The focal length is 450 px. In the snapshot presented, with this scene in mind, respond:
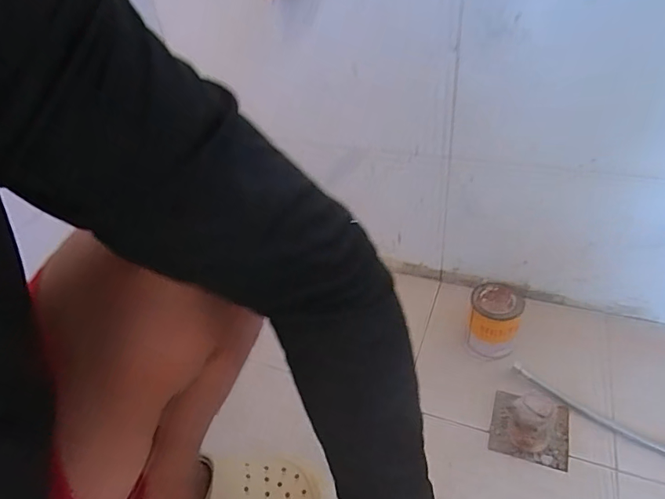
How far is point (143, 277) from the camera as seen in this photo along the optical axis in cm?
27.6

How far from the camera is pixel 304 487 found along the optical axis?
1.830ft

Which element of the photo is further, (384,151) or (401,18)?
(384,151)

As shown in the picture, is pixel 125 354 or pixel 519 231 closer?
pixel 125 354

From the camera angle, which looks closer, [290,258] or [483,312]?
[290,258]

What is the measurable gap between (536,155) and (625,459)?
424 millimetres

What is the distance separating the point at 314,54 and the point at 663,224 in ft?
1.891

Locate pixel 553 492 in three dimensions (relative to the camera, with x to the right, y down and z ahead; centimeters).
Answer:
(28.3, 31.1, 57.3)

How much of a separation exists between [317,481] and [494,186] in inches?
19.36

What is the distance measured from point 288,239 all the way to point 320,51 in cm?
54.7

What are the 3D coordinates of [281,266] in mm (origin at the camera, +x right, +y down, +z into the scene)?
(-30, 10, 269)

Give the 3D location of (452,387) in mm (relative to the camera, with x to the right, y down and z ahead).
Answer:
(189, 216, 703)

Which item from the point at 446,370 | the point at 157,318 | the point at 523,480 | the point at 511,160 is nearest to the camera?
the point at 157,318

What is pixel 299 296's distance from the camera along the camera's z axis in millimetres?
280

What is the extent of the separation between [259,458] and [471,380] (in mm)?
341

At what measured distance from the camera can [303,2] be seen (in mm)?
657

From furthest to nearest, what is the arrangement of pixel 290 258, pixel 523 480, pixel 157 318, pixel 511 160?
pixel 511 160, pixel 523 480, pixel 157 318, pixel 290 258

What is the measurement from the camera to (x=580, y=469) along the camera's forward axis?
0.590 metres

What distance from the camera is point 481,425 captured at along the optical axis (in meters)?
0.651

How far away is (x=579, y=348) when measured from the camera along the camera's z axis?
70.8 cm

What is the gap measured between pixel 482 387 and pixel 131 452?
51.7 cm

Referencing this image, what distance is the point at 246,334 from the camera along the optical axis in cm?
33.9

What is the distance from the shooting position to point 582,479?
1.906 ft
